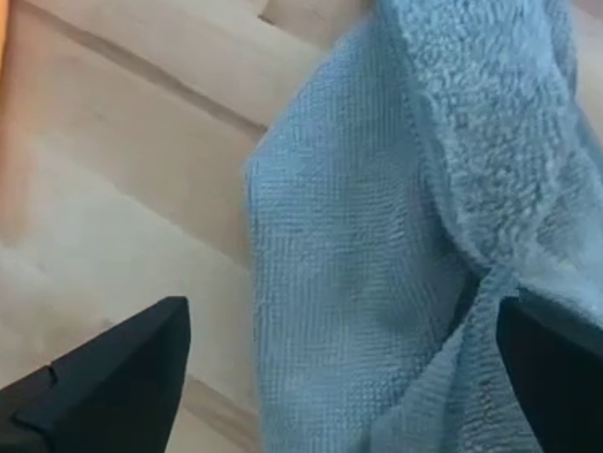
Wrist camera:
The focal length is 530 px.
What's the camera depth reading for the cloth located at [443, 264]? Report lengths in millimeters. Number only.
149
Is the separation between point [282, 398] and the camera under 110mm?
no
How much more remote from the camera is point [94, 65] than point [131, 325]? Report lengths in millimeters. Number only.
132
